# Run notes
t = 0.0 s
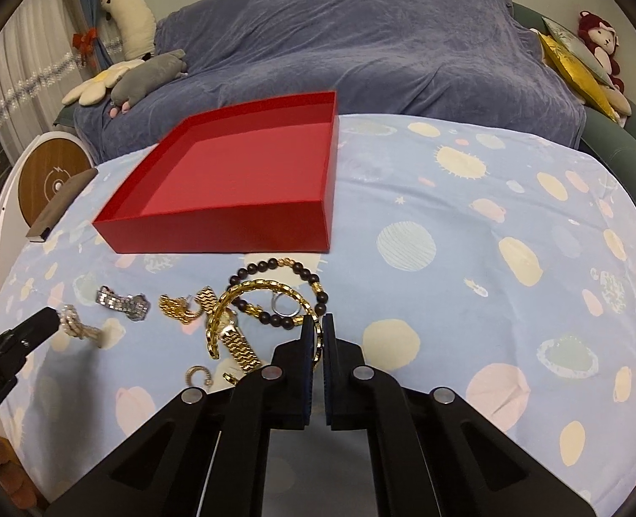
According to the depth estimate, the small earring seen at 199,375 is 0.143 metres from the camera.
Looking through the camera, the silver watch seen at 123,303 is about 0.179 metres away.
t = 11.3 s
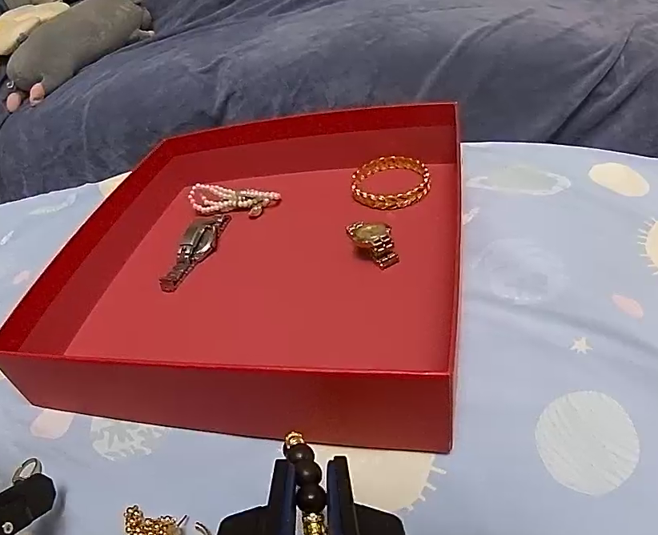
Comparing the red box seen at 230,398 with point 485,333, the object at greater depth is point 485,333.
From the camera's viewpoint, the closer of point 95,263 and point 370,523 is point 370,523.
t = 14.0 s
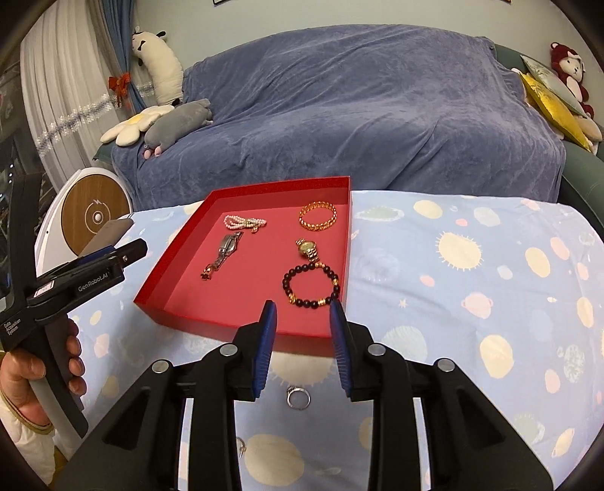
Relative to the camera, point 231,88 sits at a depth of 1.140 metres.
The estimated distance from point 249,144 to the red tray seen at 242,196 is 0.523 metres.
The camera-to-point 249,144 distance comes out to 0.803 metres.
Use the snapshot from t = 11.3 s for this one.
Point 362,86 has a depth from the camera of 0.777 metres.
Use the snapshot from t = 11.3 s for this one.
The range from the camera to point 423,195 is 0.325 metres.
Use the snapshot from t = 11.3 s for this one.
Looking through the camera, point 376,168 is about 0.363 metres away.
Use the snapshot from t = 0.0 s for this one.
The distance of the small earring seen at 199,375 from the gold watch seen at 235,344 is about 0.034 metres.
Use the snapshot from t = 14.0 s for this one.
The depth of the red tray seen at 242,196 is 0.382 metres.
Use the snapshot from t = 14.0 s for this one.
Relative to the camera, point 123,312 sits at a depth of 0.274 metres.
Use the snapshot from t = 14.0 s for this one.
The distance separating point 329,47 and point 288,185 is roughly 1.067 metres.
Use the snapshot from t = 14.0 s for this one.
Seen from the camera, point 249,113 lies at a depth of 1.057 metres.
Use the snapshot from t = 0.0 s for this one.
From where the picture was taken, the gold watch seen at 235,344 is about 0.154 metres away.
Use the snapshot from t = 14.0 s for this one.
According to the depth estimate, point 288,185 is 0.351 metres from the camera.
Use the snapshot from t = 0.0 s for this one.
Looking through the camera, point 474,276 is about 0.165 metres away.
